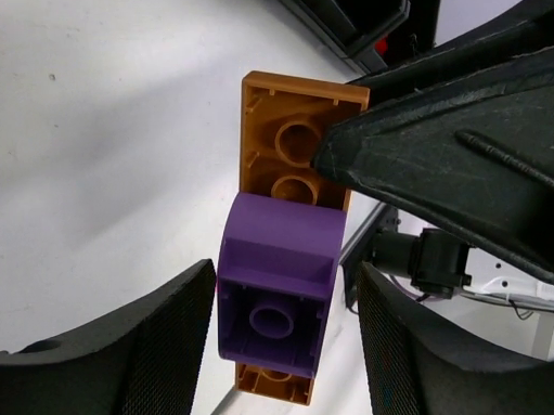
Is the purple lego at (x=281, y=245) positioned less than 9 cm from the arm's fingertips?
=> yes
